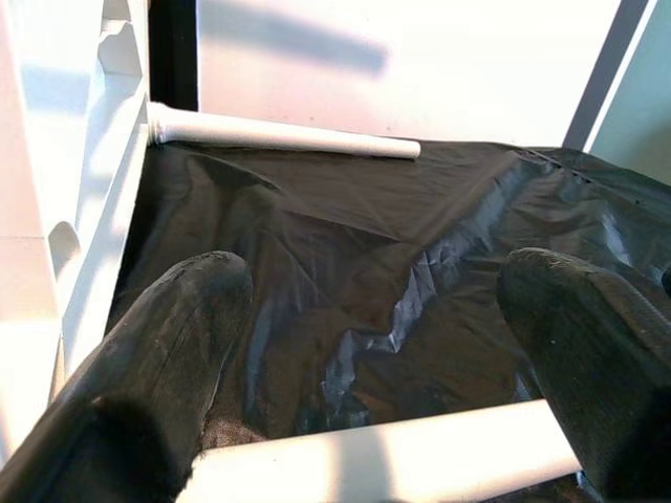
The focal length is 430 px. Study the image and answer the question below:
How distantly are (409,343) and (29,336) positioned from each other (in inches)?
7.74

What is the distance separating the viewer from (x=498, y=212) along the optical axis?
500 millimetres

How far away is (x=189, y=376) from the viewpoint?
69 millimetres

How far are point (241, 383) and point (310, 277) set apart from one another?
0.112 m

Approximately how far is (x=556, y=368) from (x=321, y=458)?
0.366 feet

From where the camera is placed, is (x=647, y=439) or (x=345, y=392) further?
(x=345, y=392)

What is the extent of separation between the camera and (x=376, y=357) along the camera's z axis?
0.803ft

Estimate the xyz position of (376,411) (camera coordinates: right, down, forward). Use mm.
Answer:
(19, 82, 215)

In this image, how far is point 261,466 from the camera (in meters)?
0.154

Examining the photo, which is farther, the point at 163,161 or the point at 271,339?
the point at 163,161

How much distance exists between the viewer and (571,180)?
2.213 feet

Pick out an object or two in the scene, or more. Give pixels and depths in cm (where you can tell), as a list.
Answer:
- white table leg (388, 465): 16.7 cm
- ribbed white tabletop (62, 189)
- pale wall (419, 62): 77.1 cm

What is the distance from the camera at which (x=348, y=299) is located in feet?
0.957

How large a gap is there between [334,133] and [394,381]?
16.44 inches

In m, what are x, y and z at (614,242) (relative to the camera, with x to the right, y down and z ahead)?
(0.304, -0.007, 0.471)

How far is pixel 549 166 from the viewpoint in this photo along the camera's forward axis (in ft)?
2.352

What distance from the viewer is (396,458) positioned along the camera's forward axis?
170 mm

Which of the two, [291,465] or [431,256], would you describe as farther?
[431,256]
